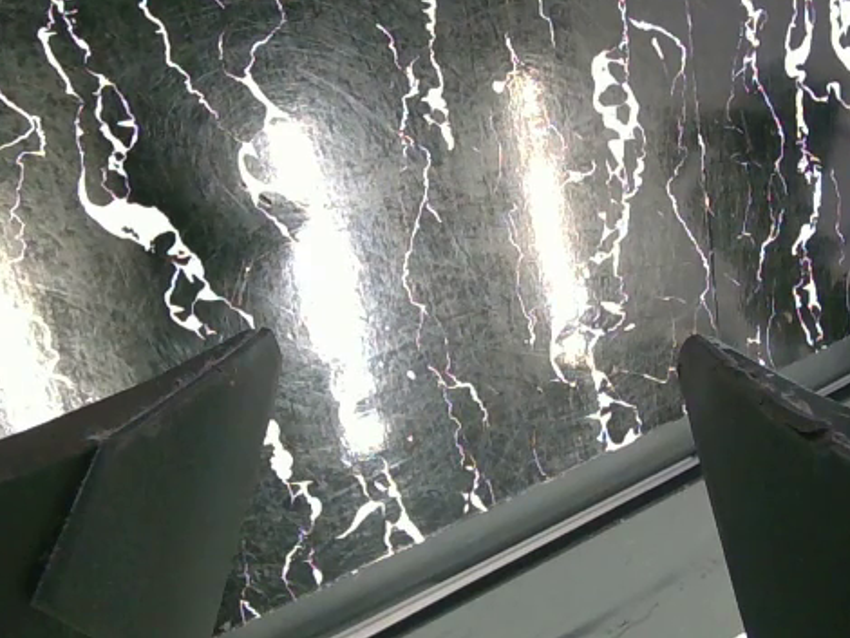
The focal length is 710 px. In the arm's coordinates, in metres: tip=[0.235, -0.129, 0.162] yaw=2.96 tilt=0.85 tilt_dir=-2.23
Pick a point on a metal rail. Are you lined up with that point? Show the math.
Metal rail: at (503, 541)
Going straight down, the gripper lands at: (306, 258)
Error right in the image ≈ 0.098 m
Error up in the image ≈ -0.150 m
Image right, in the arm's axes = (cos(yaw), sin(yaw)) = (cos(2.96), sin(2.96)) = (-0.984, 0.181)
Image up, in the arm's axes = (-sin(yaw), cos(yaw)) = (-0.181, -0.984)
Move = error right * image right + error up * image up = 0.098 * (-0.984, 0.181) + (-0.150) * (-0.181, -0.984) = (-0.069, 0.165) m
Target = tip + move = (0.235, -0.129) + (-0.069, 0.165) = (0.166, 0.036) m
Length of the move = sqrt((-0.069)^2 + 0.165^2) = 0.179 m
Lined up (within 0.02 m)? 0.179 >= 0.02, so no
